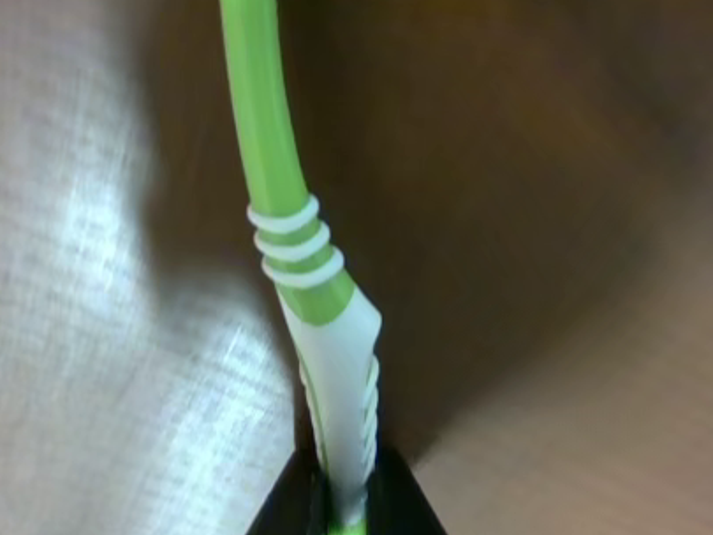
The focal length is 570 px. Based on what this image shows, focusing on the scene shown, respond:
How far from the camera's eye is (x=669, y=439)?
0.098 m

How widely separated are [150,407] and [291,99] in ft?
0.177

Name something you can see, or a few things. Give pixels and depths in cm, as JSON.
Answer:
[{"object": "toothbrush", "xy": [294, 256], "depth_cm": 7.0}]

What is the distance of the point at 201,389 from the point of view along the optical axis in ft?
0.289

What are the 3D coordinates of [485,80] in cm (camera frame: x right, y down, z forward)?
(1.5, -2.2, 6.7)

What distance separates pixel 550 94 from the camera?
68 mm

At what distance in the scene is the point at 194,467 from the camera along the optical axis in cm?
9.6

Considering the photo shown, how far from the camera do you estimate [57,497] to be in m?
0.099

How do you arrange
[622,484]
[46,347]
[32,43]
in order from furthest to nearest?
1. [622,484]
2. [46,347]
3. [32,43]

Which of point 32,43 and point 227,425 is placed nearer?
point 32,43

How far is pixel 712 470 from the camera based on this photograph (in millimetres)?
103

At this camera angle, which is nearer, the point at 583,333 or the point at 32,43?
the point at 32,43

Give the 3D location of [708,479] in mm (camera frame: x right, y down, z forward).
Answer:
(63, 38, 104)

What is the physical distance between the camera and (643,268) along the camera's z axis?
0.266ft

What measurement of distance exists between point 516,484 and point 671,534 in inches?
1.42

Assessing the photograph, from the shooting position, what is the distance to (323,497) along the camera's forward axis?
0.081 meters

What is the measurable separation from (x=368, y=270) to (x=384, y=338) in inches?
0.47

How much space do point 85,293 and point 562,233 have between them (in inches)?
2.60
